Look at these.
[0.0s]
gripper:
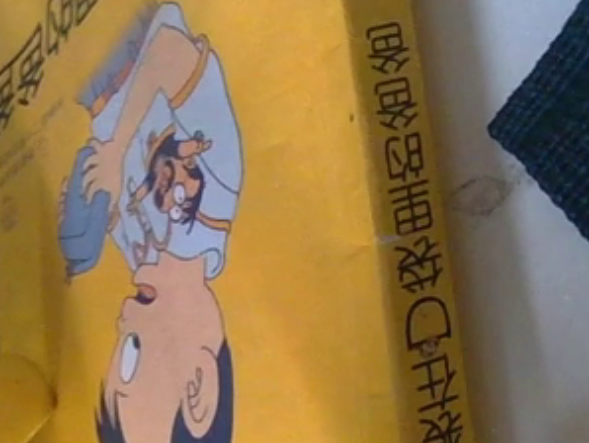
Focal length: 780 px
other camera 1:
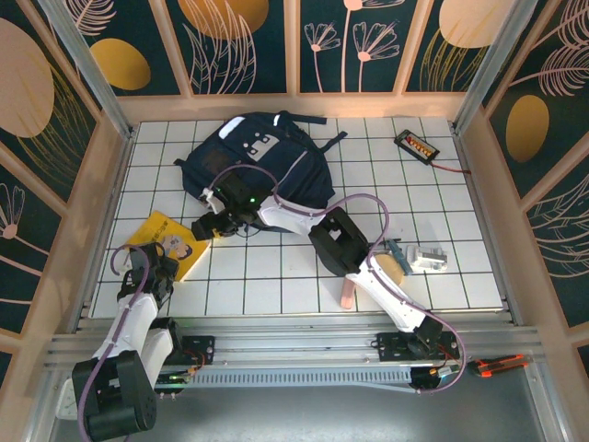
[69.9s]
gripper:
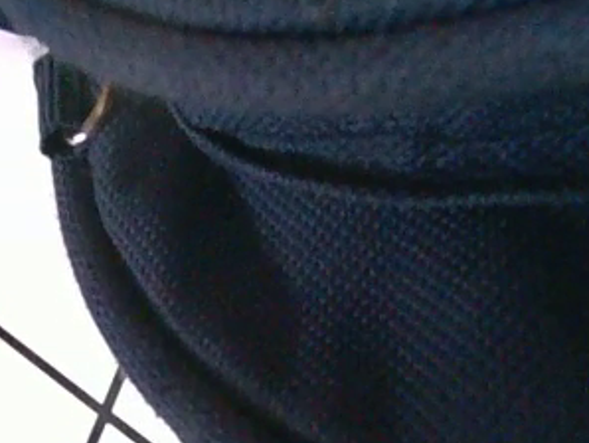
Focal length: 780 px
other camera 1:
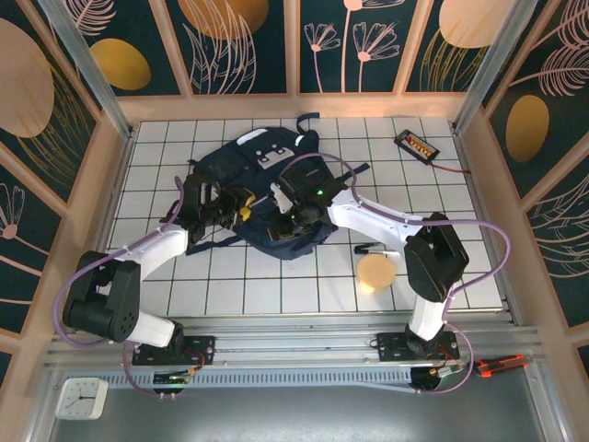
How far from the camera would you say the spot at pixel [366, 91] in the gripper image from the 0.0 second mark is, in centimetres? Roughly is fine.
11 centimetres
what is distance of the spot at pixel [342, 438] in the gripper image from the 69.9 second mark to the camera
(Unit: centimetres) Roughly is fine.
7 centimetres
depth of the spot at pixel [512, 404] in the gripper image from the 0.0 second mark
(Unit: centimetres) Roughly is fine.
10 centimetres
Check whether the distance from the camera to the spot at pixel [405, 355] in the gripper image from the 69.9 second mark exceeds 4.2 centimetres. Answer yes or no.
yes
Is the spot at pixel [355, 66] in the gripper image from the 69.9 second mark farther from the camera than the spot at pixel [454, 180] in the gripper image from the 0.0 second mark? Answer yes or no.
no
